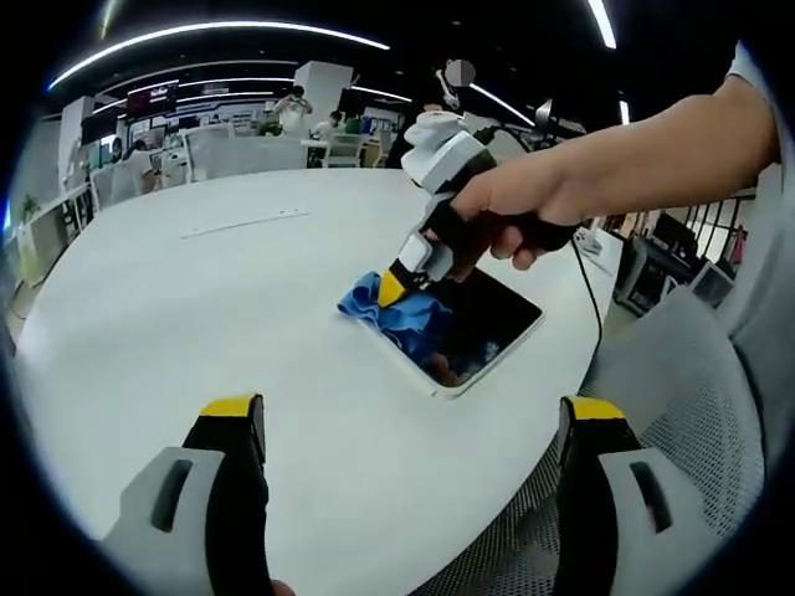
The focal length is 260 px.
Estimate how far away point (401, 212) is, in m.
0.680
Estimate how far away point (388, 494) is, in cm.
15.1
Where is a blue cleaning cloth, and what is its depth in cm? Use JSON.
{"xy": [417, 319], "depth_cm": 25.3}
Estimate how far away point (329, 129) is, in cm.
345.2
